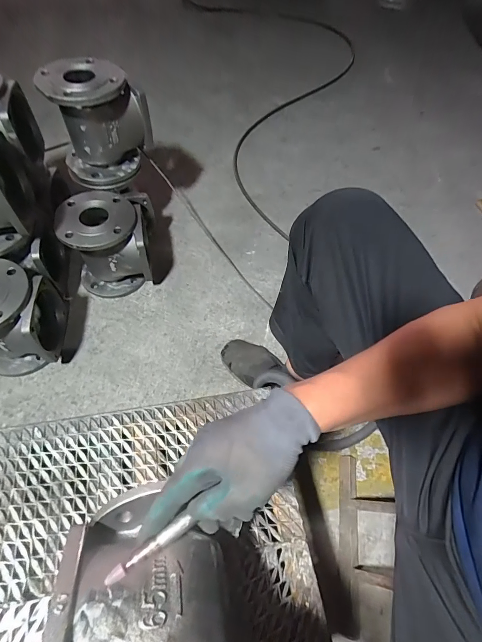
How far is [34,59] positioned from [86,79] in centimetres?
126.4

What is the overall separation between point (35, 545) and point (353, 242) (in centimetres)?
58.4

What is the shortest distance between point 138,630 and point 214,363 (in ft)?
1.81

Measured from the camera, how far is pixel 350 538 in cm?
61.6

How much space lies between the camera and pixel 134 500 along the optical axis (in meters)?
0.35

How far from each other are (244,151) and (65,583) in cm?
105.9

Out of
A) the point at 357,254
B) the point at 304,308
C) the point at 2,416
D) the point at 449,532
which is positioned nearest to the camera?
the point at 449,532

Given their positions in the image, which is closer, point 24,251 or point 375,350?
point 375,350

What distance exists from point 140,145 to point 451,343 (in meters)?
0.79

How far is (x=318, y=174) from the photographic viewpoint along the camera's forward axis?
1.06 meters

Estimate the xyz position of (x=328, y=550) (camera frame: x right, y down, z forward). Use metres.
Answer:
(0.159, 0.418, 0.613)

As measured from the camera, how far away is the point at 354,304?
457mm

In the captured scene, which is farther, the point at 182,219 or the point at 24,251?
the point at 182,219

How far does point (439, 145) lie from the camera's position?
1.08m

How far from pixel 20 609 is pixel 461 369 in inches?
22.55

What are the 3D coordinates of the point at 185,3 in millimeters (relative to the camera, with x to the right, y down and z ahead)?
(-203, -1165, 1241)

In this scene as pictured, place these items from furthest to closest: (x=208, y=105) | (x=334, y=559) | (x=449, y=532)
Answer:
(x=208, y=105), (x=334, y=559), (x=449, y=532)

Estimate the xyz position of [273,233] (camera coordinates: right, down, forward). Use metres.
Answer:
(0.093, -0.252, 0.973)

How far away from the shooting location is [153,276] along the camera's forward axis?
0.88 metres

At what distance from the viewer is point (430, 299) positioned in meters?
0.44

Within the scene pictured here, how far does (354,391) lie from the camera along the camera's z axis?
309 millimetres

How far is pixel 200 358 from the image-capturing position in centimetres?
80.5

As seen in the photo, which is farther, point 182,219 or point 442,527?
point 182,219
